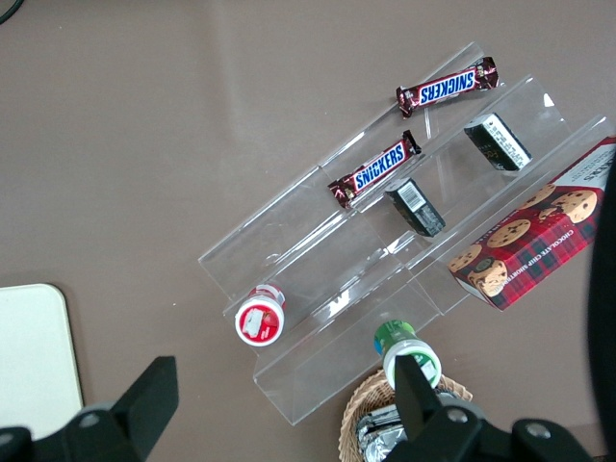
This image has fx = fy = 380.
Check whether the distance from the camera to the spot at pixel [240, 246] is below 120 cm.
Yes

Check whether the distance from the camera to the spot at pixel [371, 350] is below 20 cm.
No

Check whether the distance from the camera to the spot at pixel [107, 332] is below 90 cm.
Yes

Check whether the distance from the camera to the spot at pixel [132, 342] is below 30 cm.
No

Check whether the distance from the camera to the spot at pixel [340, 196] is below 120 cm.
Yes

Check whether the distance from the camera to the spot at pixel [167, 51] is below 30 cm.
No

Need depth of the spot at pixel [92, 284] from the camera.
59 cm

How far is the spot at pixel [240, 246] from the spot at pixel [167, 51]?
30 cm

